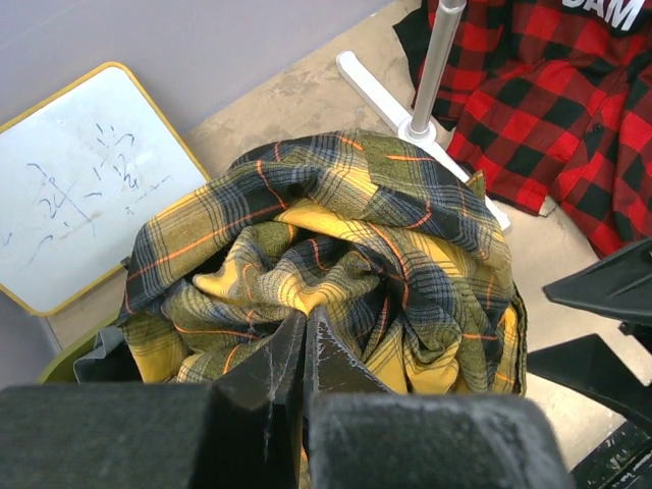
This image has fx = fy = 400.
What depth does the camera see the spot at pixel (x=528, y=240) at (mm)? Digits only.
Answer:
558
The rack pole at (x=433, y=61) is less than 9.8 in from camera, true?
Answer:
no
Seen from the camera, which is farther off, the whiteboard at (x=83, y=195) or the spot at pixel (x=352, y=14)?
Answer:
spot at pixel (x=352, y=14)
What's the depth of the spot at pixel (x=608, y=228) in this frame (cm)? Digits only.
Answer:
51.8
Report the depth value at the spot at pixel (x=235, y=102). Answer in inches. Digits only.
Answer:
25.5
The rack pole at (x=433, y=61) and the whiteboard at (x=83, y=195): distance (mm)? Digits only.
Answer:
457
